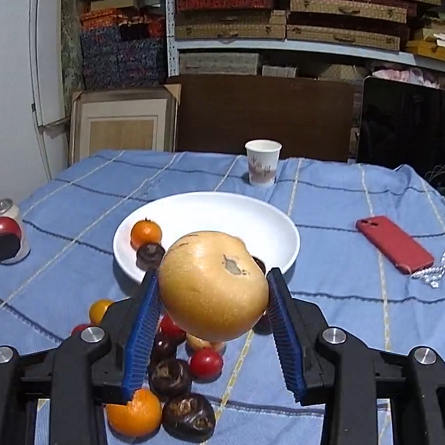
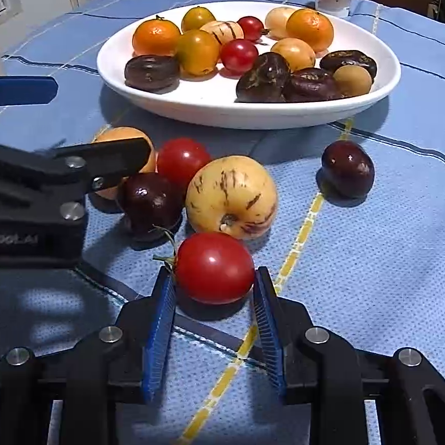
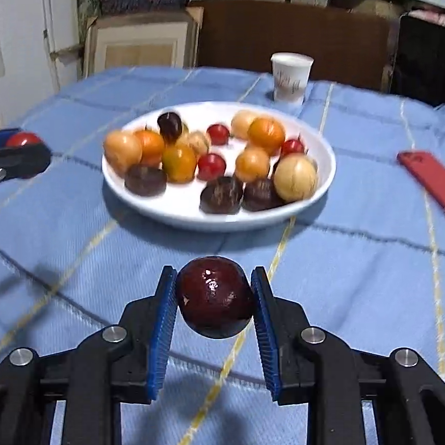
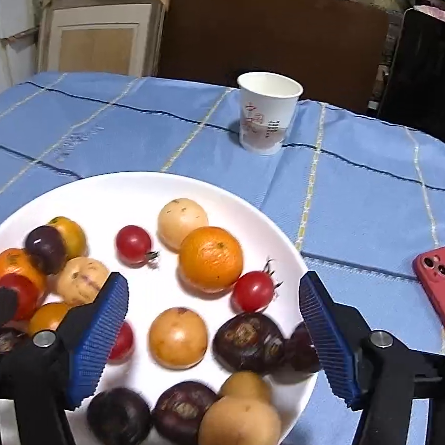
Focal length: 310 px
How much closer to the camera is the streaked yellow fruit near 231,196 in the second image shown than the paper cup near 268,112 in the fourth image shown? 20 cm
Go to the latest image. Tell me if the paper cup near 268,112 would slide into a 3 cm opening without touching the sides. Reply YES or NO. NO
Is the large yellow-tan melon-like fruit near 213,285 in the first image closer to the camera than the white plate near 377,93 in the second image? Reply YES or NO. YES
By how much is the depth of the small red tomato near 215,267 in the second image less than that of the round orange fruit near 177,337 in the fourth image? 6 cm
